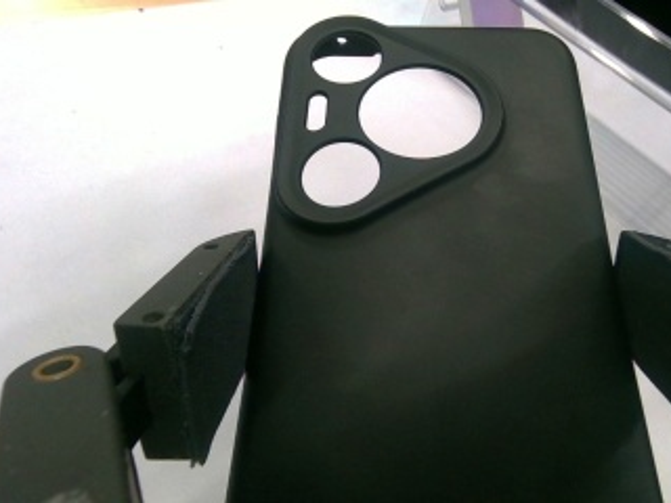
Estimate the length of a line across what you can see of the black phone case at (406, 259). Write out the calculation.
True span ≈ 6.5 cm
Edges: (262, 259), (608, 261)
Apparent span = √((608 - 262)² + (261 - 259)²) = 346 px
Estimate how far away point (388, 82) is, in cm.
31.6
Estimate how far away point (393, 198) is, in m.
0.087
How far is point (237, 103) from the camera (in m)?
0.260
